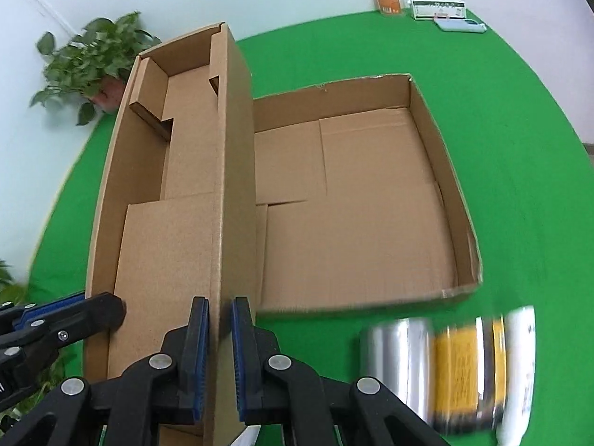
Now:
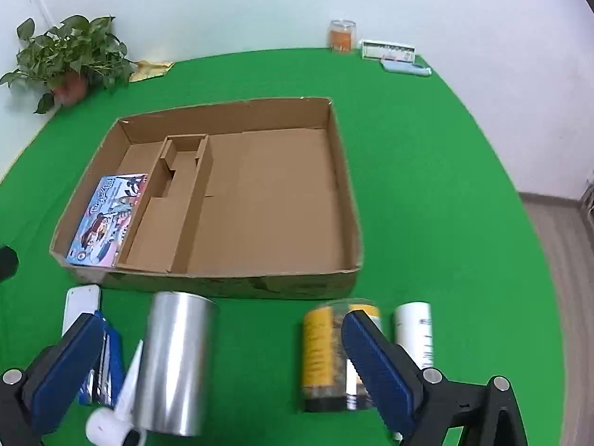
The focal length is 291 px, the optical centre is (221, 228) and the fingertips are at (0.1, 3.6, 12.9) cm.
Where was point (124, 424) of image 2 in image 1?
out of view
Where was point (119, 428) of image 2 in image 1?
out of view
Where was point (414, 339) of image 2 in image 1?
[522, 351]
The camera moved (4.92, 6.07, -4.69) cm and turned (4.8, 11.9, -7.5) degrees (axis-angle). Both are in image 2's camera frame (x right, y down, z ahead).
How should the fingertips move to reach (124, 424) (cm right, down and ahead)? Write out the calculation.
Match in image 1: out of view, so can't triangulate
Estimated depth ≈ 26.9 cm
Right of the camera ≈ -11.3 cm
Down from the camera ≈ 22.9 cm
From the fingertips = (right, down, depth) − fingertips = (-11.3, 22.9, 26.9) − (0.1, 3.6, 12.9) = (-11.4, 19.3, 14.0) cm
If I closed now, would that point be between the fingertips? no
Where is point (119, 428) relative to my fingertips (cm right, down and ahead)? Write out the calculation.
Match in image 1: out of view, so can't triangulate
Estimated depth ≈ 26.2 cm
Right of the camera ≈ -11.8 cm
Down from the camera ≈ 23.2 cm
From the fingertips = (right, down, depth) − fingertips = (-11.8, 23.2, 26.2) − (0.1, 3.6, 12.9) = (-11.9, 19.6, 13.3) cm
If I closed now, would that point be between the fingertips? no
